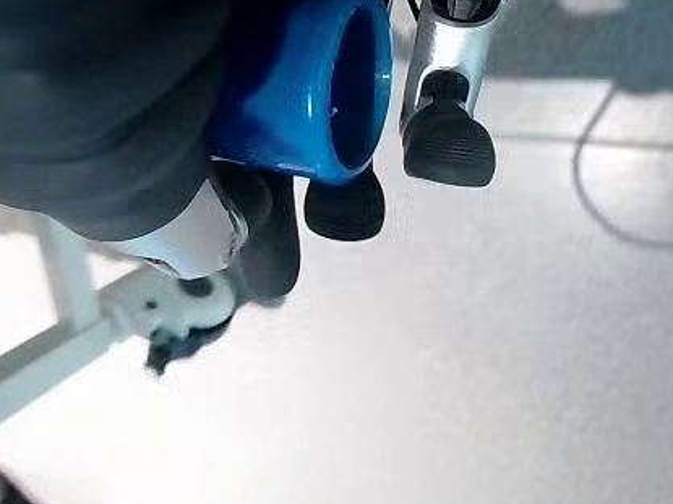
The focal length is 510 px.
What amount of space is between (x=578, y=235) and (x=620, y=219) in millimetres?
33

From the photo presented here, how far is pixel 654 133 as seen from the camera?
1.387 ft

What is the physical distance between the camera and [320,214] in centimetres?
13.2

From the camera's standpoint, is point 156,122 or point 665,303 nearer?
point 156,122

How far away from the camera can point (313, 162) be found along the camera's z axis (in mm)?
98

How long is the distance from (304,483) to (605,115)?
56.5 centimetres

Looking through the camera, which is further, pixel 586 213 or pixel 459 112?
pixel 586 213

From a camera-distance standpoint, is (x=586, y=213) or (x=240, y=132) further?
(x=586, y=213)

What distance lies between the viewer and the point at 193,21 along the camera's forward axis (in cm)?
6.2

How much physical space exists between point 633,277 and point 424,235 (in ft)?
0.58

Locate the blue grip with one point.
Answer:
(333,93)

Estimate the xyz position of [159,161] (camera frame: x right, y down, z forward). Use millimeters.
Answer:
(-25, -13, 71)

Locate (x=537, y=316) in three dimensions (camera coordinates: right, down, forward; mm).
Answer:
(188, 61, 511)

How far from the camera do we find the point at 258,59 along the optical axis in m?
0.09

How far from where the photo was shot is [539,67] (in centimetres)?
42.0

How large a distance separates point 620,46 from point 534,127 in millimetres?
79

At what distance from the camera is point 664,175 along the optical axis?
433 millimetres

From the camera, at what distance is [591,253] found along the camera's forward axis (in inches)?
18.63
